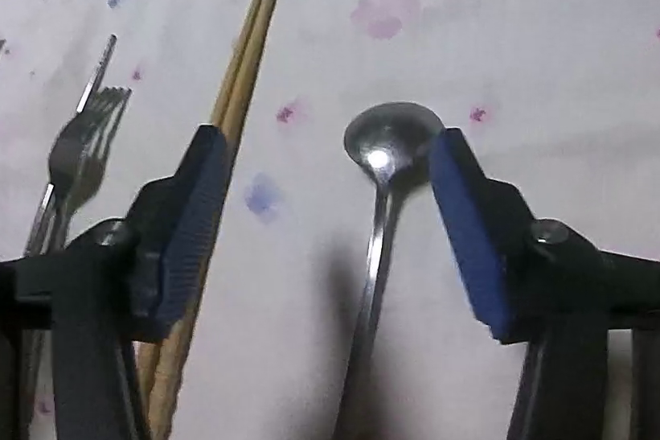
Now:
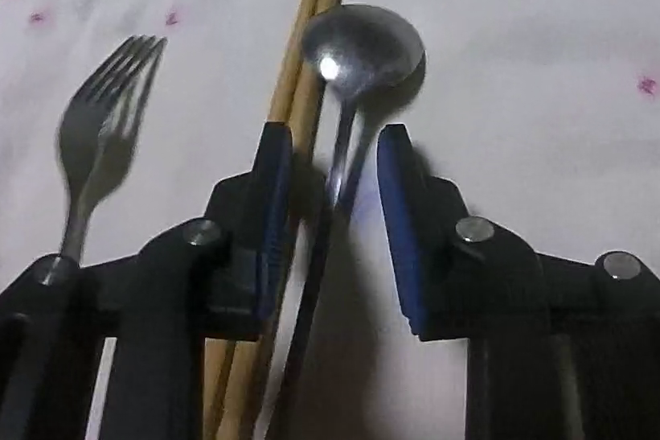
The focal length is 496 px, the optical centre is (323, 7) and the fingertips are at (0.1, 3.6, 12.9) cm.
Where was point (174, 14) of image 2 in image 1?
[138, 71]
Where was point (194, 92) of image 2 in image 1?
[150, 128]
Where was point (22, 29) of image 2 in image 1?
[17, 82]
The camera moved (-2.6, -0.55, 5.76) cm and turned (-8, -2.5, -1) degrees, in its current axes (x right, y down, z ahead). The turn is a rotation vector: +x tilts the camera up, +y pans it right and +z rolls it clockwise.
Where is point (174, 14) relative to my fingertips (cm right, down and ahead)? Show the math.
Match in image 1: (138, 71)
Lens distortion: too large to triangulate
Estimated depth ≈ 18.4 cm
Right of the camera ≈ -5.7 cm
Down from the camera ≈ 0.3 cm
Offset = (right, down, depth) - fingertips = (-5.7, 0.3, 18.4) - (0.1, 3.6, 12.9) = (-5.8, -3.3, 5.5) cm
Between the fingers? no
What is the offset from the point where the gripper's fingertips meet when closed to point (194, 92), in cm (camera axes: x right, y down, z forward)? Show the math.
Match in image 1: (150, 128)
Lens distortion: too large to triangulate
Estimated depth ≈ 16.2 cm
Right of the camera ≈ -4.4 cm
Down from the camera ≈ 2.9 cm
Offset = (right, down, depth) - fingertips = (-4.4, 2.9, 16.2) - (0.1, 3.6, 12.9) = (-4.5, -0.7, 3.3) cm
Between the fingers? no
